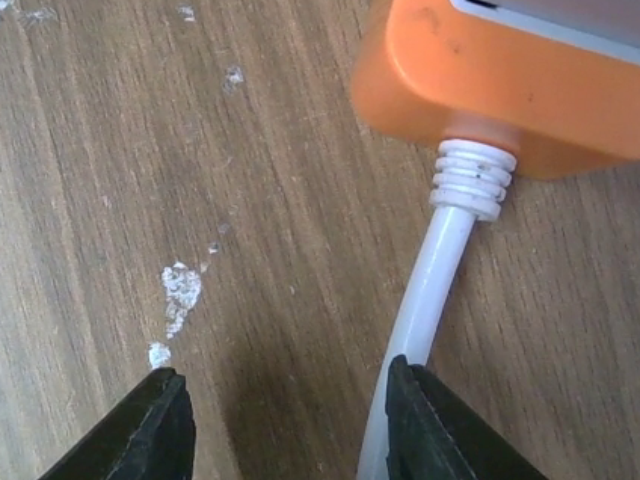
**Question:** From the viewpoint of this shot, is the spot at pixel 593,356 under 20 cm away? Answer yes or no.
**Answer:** yes

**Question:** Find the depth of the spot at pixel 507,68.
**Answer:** 8.7 cm.

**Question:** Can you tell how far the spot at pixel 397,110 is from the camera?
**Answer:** It's 9.8 cm away.

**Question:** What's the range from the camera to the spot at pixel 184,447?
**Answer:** The depth is 9.6 cm.

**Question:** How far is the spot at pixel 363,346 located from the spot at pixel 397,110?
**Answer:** Best guess: 4.6 cm.

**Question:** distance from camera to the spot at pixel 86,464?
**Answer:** Roughly 6.8 cm from the viewpoint.

